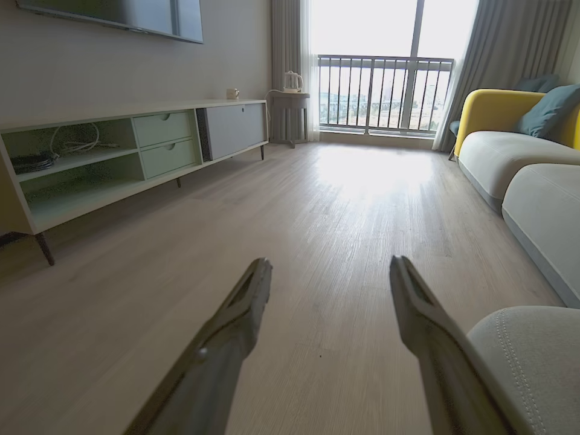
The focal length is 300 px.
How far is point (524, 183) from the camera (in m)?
1.265
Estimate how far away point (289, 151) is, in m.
3.117
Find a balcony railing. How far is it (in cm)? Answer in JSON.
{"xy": [383, 91], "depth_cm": 362.1}
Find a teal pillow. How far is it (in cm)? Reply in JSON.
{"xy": [554, 106], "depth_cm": 193.8}
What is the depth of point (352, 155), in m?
3.042
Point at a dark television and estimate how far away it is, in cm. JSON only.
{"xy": [168, 19], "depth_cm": 182.2}
